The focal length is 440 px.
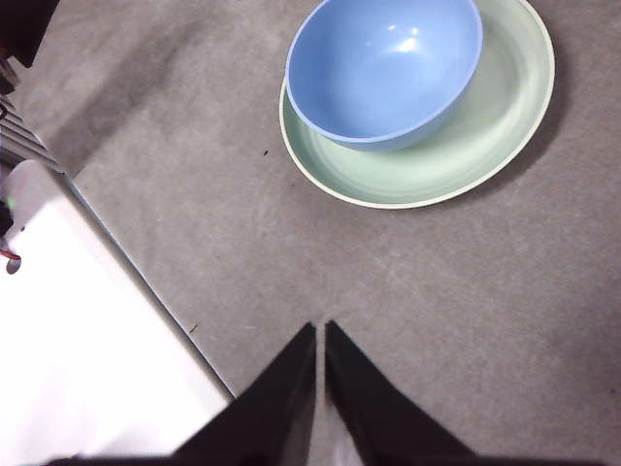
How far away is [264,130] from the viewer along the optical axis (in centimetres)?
38.8

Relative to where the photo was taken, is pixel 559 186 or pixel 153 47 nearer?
pixel 559 186

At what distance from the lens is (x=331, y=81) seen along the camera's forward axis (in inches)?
13.81

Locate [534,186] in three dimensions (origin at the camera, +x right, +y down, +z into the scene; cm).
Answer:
(14.6, -3.0, 29.7)

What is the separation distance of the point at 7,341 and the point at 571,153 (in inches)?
19.57

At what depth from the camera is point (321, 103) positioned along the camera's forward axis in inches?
13.34

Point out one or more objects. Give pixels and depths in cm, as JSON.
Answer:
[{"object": "bowl", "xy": [384, 68], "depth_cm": 35.4}, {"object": "plate", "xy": [485, 125], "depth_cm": 31.8}]

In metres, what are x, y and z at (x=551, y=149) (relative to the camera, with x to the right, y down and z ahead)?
(0.160, -0.056, 0.301)

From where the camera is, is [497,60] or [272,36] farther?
[272,36]

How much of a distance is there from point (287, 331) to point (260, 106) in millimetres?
203

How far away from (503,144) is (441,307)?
12.0 centimetres

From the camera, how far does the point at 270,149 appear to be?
0.380 m

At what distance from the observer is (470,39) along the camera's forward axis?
29.4cm

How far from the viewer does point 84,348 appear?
1.231ft

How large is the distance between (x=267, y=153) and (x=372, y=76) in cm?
10.8

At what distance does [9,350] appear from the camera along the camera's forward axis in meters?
0.403

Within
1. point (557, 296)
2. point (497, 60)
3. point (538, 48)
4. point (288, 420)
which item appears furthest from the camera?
point (497, 60)

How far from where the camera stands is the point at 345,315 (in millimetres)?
315
